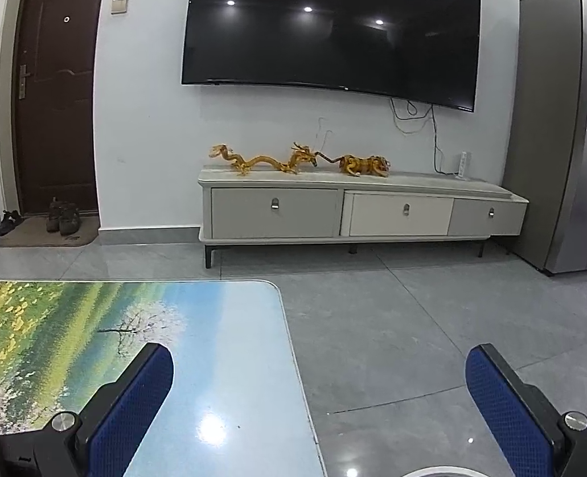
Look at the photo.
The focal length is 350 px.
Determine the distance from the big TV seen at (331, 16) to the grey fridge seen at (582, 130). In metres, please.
1.46 m
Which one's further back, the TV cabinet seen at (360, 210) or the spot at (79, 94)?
The spot at (79, 94)
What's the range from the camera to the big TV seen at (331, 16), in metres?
1.46 m
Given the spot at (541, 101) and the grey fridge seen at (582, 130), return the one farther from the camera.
The spot at (541, 101)
